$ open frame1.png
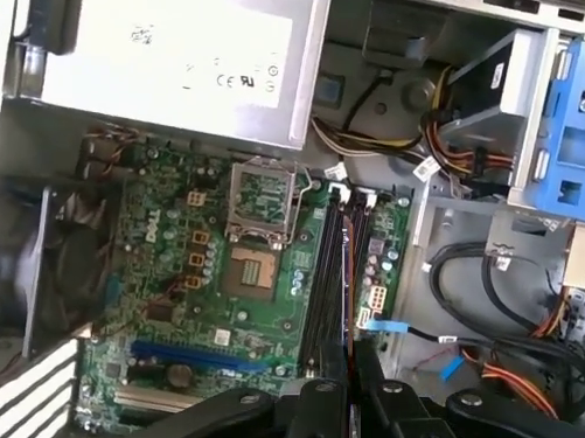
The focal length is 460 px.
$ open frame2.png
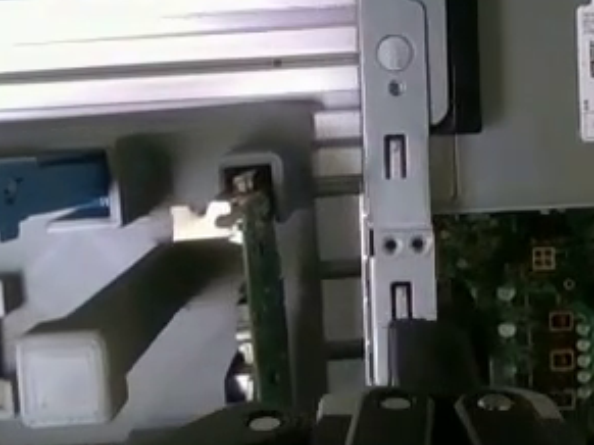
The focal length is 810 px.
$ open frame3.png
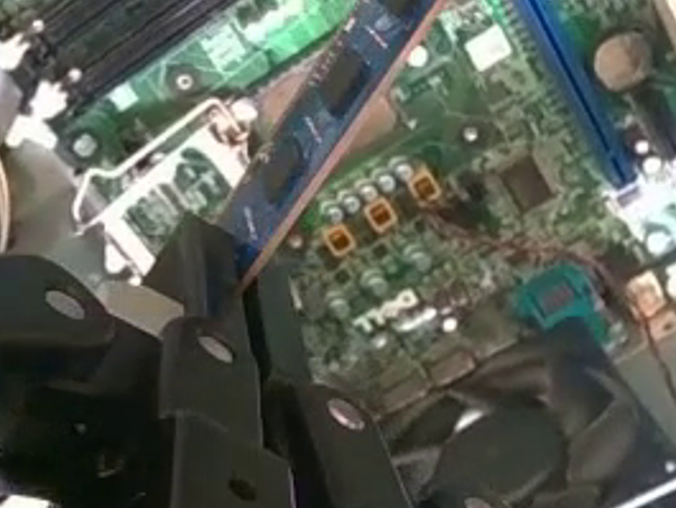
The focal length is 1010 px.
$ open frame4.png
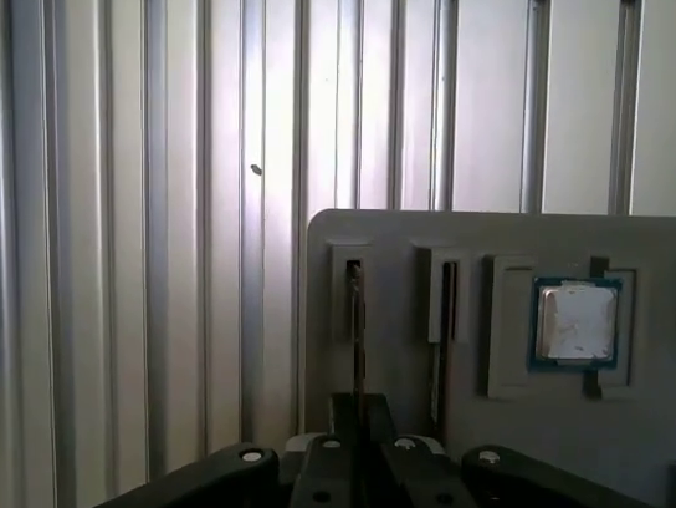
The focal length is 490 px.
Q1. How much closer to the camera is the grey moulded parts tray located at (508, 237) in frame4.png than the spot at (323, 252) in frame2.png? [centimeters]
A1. 18.2 centimetres

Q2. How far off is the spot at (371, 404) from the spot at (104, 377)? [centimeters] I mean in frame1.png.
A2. approximately 33.7 centimetres

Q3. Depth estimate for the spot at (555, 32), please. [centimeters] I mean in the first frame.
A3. approximately 21.2 centimetres

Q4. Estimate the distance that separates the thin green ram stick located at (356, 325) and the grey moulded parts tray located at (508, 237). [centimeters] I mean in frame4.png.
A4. approximately 7.4 centimetres

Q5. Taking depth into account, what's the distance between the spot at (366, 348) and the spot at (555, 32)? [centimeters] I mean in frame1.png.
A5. approximately 17.4 centimetres

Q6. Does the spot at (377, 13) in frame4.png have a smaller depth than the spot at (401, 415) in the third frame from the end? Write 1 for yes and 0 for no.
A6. 0

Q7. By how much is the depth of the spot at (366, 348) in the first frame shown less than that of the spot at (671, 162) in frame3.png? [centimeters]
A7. 23.5 centimetres

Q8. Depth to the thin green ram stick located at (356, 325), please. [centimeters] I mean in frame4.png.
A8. approximately 18.8 centimetres

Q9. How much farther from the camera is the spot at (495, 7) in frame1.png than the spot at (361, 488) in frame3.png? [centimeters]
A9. 10.3 centimetres

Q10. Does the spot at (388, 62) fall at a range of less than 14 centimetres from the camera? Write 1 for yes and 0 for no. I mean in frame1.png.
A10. 0

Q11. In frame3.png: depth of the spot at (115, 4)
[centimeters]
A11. approximately 33.6 centimetres

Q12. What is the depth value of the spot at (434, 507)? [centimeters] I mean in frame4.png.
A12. approximately 8.3 centimetres

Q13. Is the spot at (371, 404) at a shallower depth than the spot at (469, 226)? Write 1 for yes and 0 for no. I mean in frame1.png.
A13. 1

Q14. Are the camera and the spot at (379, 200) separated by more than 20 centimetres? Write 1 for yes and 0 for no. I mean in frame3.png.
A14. 1

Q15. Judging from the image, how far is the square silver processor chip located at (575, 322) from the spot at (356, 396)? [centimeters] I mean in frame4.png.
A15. approximately 9.8 centimetres

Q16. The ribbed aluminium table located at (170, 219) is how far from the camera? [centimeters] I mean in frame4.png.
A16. approximately 20.2 centimetres

